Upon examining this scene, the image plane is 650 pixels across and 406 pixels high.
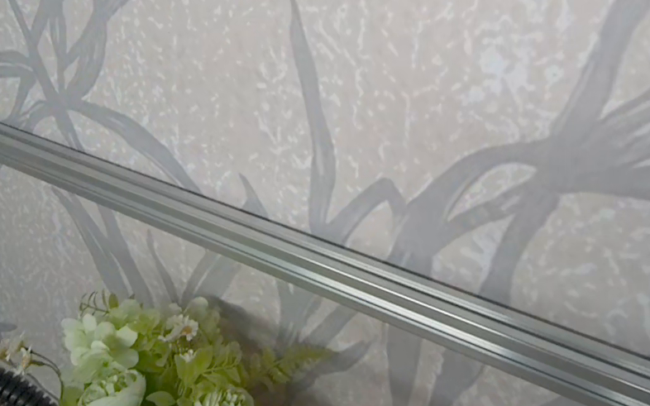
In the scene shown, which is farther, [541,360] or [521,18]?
[541,360]

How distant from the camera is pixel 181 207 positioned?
547mm

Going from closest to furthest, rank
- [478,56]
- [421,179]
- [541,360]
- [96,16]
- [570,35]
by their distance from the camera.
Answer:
[570,35], [478,56], [541,360], [421,179], [96,16]

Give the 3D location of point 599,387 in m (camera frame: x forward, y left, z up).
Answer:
(0.398, -0.191, -0.117)

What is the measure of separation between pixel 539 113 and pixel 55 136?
544mm

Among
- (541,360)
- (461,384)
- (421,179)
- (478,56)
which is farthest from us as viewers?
(461,384)

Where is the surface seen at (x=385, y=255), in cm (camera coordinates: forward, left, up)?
(49.1, -5.3, -4.0)

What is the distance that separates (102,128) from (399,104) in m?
0.35

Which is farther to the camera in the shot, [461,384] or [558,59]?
[461,384]

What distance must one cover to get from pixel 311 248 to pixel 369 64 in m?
0.16

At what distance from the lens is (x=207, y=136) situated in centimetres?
54.5

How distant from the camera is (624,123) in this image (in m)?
0.35

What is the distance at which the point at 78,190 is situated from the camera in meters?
0.60

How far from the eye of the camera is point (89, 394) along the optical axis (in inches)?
18.79

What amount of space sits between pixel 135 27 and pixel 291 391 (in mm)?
382

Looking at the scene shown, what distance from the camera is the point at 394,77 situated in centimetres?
42.5

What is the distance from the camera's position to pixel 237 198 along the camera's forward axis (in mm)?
554

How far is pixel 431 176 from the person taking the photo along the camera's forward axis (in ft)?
1.45

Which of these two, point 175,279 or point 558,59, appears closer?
point 558,59

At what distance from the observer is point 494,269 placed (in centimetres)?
44.3

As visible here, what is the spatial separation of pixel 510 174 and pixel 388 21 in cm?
14.1

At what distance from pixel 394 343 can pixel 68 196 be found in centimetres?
43.0

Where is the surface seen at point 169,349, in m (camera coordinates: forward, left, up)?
(0.500, 0.131, -0.113)
